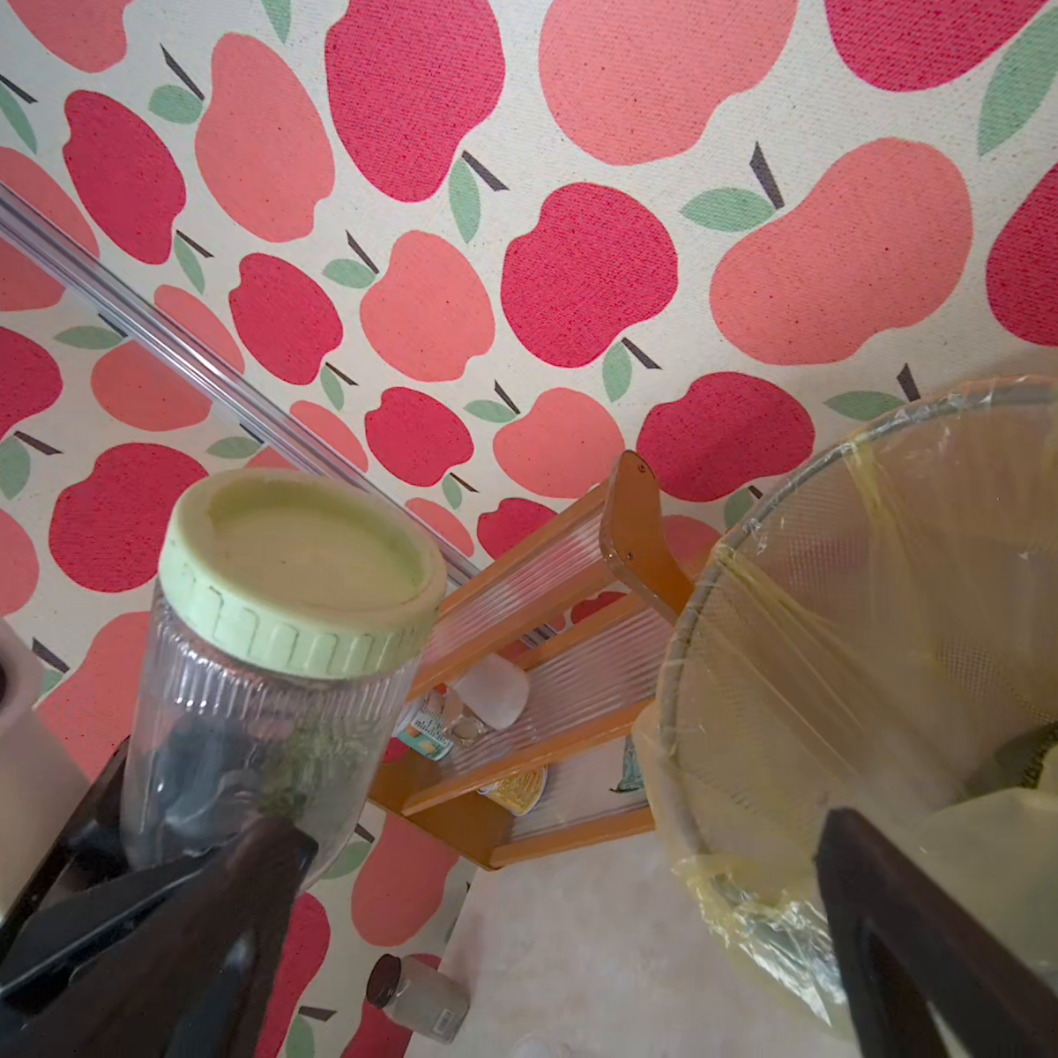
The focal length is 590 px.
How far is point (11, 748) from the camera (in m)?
0.18
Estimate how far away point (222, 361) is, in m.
0.82
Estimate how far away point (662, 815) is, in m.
0.26
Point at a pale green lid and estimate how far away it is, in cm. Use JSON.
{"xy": [301, 575], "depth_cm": 16.8}
